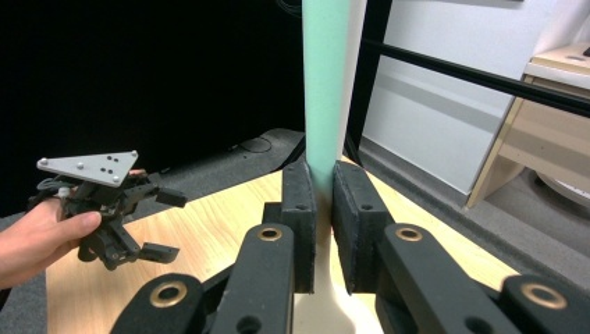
Seen from the camera, the spot at (434,84) lies at a depth of 144 centimeters.
The depth of the spot at (210,217) is 54 centimeters.
The range from the camera to the spot at (537,159) is 122 centimeters.
Looking at the spot at (49,61) and the spot at (440,213), the one further back is the spot at (440,213).
